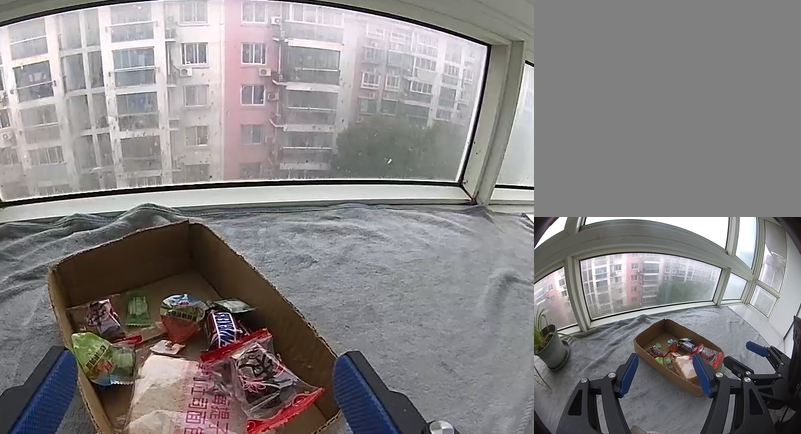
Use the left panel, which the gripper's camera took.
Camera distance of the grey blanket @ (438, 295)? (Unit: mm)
404 millimetres

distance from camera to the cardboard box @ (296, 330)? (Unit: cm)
28.5 centimetres

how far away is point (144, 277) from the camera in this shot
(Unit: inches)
14.6 inches

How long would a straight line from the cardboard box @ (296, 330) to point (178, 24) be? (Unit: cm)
38.7 centimetres

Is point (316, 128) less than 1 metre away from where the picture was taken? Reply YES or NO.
YES

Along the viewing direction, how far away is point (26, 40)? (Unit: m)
0.364 metres

